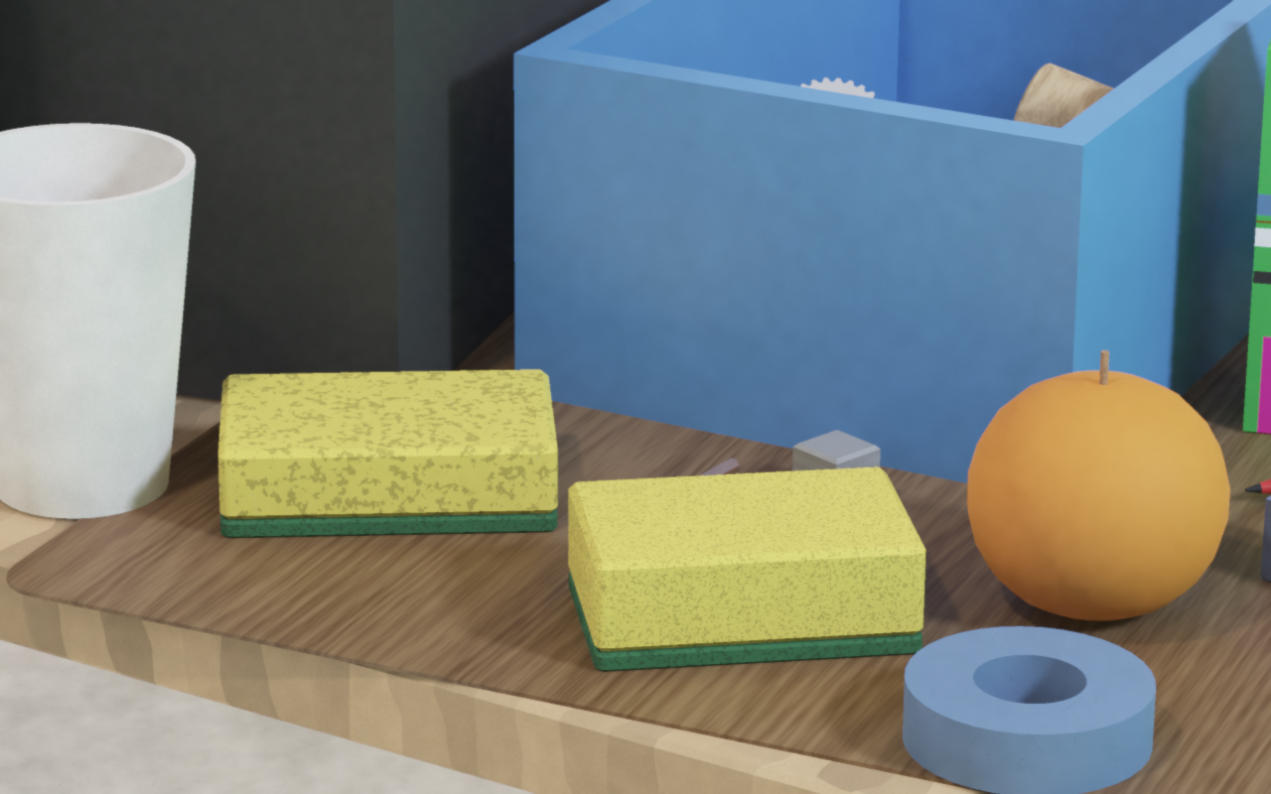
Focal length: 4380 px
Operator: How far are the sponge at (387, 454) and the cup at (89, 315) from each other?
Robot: About 10 cm.
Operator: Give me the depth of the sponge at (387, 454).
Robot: About 136 cm.
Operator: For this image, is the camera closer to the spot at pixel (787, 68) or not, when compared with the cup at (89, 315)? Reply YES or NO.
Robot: NO.
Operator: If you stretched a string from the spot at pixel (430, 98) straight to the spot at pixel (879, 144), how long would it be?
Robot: About 16 cm.
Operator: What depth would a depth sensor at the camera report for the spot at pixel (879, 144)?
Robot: About 138 cm.
